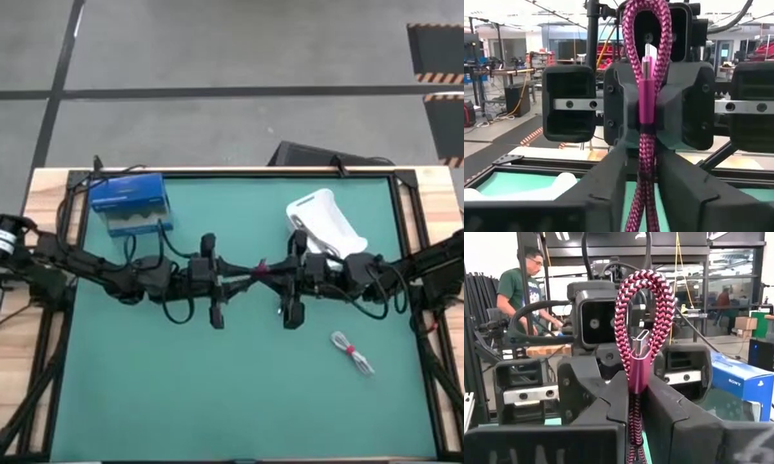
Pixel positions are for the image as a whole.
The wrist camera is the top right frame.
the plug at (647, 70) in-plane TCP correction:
0.1 inches to the right; 1.5 inches up
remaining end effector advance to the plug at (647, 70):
0.2 inches
